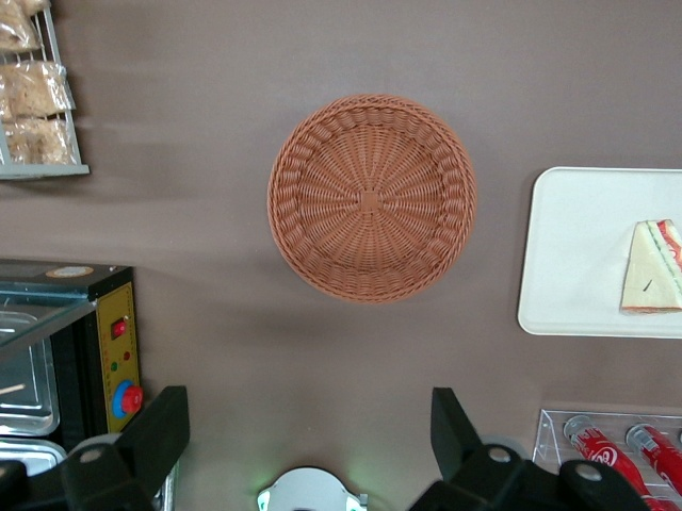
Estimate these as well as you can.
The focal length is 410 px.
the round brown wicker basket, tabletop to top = 60 millimetres
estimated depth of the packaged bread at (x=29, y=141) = 592 millimetres
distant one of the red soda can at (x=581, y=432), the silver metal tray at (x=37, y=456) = the red soda can
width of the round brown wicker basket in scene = 290 millimetres
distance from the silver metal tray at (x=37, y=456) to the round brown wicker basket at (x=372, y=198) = 609 millimetres
